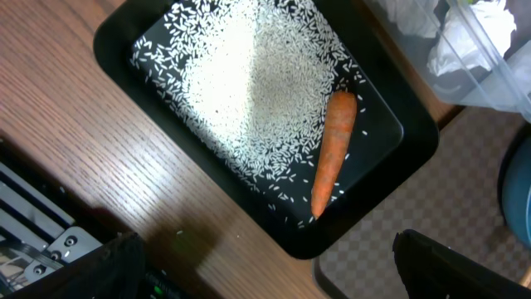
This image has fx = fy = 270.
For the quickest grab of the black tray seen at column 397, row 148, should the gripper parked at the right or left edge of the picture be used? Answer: right
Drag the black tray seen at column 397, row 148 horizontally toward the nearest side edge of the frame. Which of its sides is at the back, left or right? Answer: left
